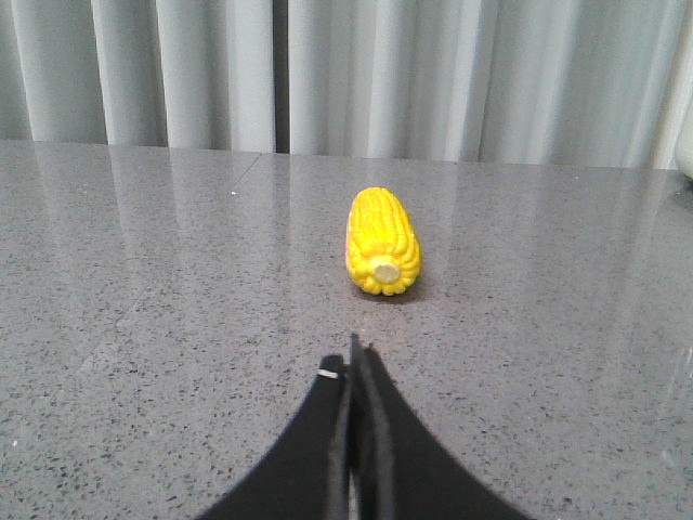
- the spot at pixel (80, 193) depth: 550 millimeters
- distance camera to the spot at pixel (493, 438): 242 millimeters
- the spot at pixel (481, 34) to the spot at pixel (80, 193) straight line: 508 millimeters
